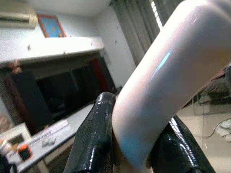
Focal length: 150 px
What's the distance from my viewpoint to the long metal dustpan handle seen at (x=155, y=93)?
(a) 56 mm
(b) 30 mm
(a) 56 mm
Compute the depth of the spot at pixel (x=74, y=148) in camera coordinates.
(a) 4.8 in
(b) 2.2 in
(b) 2.2 in
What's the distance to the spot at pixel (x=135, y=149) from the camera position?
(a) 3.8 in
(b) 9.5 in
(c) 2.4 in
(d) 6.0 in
(c) 2.4 in
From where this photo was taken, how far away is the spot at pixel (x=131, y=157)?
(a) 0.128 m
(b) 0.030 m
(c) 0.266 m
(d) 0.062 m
(d) 0.062 m
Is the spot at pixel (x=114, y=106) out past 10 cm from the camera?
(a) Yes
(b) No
(b) No
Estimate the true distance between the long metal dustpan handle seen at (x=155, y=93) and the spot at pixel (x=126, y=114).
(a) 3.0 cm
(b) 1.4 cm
(b) 1.4 cm
